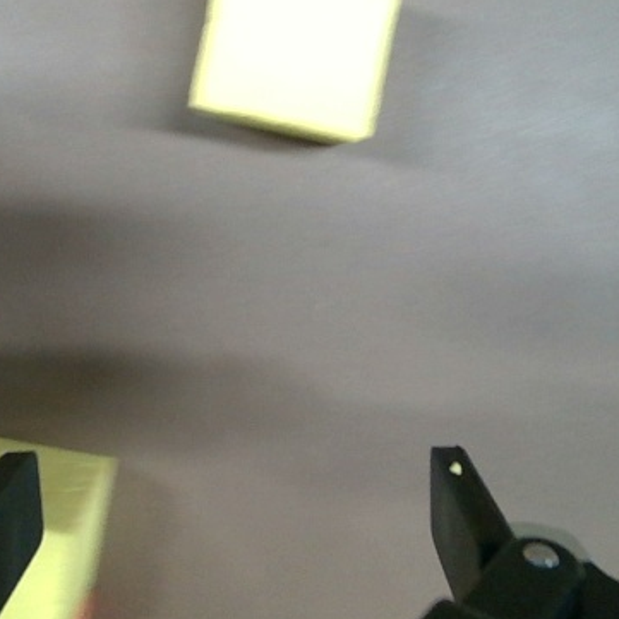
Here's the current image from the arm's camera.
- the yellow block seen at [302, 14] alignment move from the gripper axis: Right: 1.8 cm, then up: 11.9 cm.
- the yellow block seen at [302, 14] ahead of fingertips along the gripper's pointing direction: 7.2 cm.
